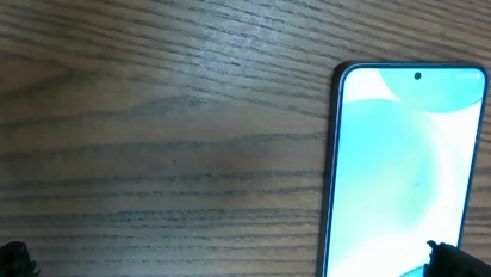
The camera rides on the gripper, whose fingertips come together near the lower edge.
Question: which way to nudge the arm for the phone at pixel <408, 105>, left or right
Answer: right

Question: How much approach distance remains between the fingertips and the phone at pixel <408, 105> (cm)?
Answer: 9.1cm

